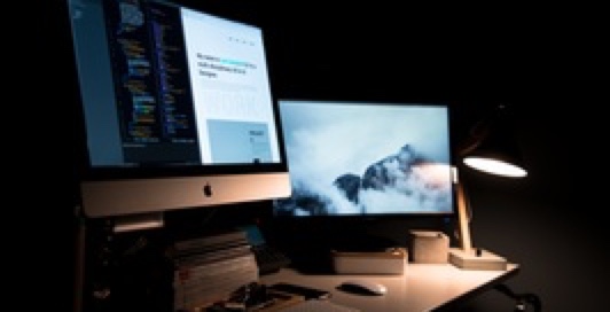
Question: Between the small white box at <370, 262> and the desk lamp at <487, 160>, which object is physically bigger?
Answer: The desk lamp.

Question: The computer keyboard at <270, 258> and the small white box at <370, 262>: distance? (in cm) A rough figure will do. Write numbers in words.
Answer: Twenty-six centimetres.

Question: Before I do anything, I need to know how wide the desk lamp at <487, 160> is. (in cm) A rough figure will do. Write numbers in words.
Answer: Nineteen centimetres.

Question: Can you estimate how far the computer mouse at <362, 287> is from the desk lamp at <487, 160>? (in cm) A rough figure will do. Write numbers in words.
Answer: Sixty centimetres.

